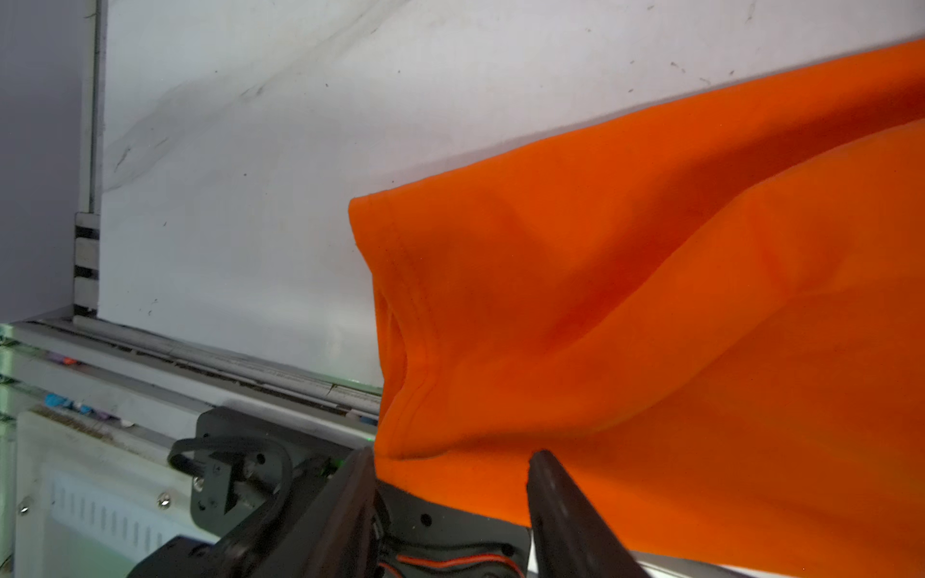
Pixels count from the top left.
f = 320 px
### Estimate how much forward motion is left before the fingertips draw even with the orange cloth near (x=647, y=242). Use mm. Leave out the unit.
61

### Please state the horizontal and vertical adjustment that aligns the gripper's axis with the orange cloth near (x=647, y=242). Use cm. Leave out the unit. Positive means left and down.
-7.7, -4.4

